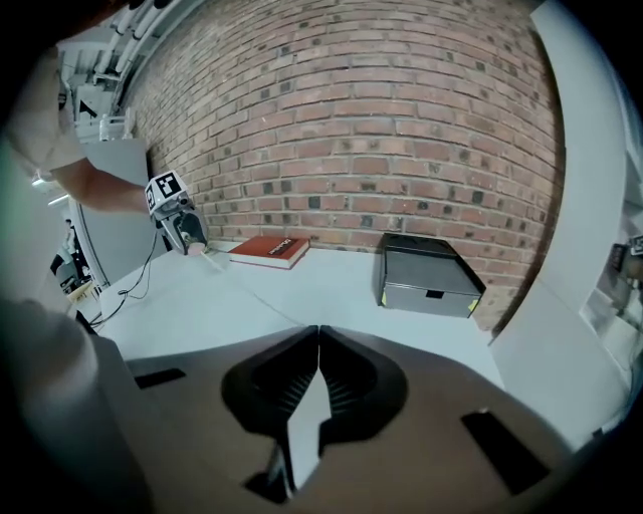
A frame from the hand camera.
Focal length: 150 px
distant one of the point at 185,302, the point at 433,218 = the point at 433,218
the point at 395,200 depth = 426 mm
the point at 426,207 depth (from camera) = 406 mm
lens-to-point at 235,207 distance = 593 mm
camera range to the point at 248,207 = 576 mm
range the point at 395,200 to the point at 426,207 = 103 mm
